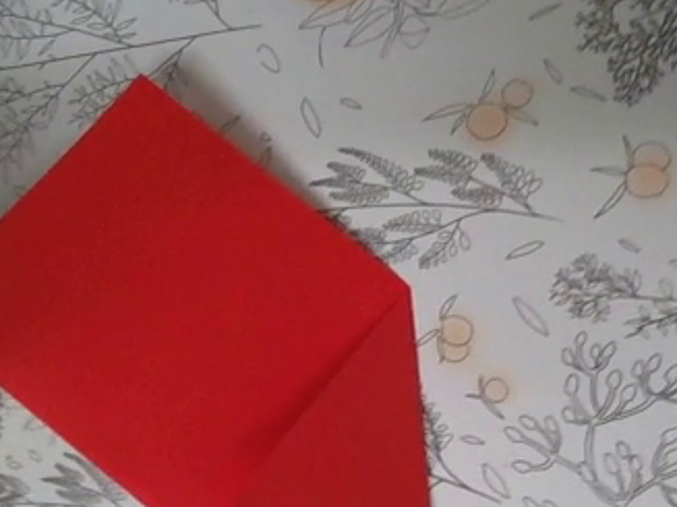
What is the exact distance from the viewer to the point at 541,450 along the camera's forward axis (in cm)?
21.7

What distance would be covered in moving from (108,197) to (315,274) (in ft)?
0.214

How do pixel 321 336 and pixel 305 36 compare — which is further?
pixel 305 36

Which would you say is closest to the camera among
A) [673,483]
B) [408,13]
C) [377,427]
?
[673,483]

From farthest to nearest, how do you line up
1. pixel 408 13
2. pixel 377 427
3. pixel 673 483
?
1. pixel 408 13
2. pixel 377 427
3. pixel 673 483

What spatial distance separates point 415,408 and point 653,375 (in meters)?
0.067

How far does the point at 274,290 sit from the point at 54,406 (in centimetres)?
7.1

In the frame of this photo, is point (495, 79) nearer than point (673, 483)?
No

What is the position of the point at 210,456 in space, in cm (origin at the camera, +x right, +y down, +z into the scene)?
(-3.7, 5.8, 23.0)

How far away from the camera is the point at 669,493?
20.2 cm

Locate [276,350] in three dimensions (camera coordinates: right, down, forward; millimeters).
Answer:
(-18, 28, 235)

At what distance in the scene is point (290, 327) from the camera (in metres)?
0.236

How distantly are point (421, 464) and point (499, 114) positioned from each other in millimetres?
102

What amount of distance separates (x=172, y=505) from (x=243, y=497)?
0.121ft

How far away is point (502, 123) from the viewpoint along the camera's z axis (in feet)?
0.759

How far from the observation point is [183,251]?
24.4cm

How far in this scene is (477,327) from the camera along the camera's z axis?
0.748 feet

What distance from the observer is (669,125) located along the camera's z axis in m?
0.212

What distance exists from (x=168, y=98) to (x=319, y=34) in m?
0.050

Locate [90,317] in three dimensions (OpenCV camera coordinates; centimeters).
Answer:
(-7.1, 1.9, 23.9)

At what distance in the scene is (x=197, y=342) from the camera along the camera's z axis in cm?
23.7

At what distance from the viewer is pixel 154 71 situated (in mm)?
282

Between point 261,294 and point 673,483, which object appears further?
point 261,294
